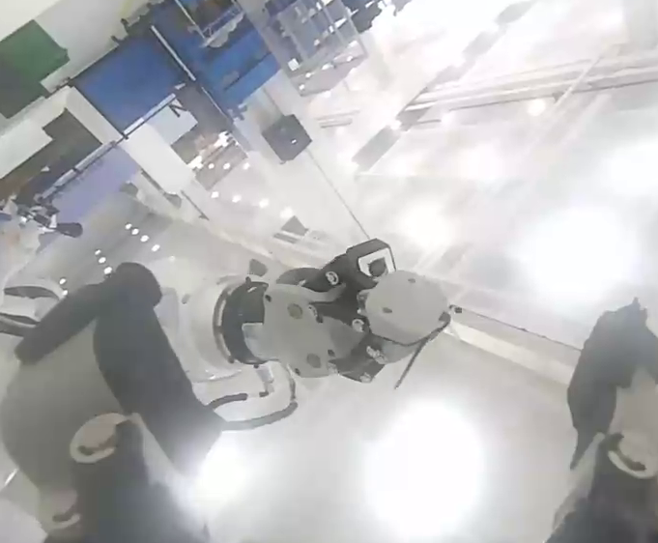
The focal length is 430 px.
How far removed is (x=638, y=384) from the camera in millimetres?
88

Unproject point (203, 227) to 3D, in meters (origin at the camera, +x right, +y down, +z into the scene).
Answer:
(-1.951, -0.665, 7.404)

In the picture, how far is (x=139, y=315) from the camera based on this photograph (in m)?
0.108

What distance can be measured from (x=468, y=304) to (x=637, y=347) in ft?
12.010

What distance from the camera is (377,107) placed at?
6.495m

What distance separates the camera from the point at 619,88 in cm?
413.2

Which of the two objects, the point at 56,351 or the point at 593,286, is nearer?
the point at 56,351

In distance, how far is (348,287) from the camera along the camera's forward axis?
313mm

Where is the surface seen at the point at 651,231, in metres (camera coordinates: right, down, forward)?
(2.374, -0.287, 2.889)

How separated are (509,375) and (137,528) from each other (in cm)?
346.8

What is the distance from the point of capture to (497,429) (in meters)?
2.854

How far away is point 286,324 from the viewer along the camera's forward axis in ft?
1.088

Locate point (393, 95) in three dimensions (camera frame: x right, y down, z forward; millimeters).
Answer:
(1024, -2572, 6490)

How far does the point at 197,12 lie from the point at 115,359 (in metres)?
5.321

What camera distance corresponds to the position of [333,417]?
4054 mm

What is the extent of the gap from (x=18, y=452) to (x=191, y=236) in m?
7.620

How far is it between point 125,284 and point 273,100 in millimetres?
5460

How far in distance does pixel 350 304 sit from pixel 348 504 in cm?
351.5

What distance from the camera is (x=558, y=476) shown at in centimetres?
233.1
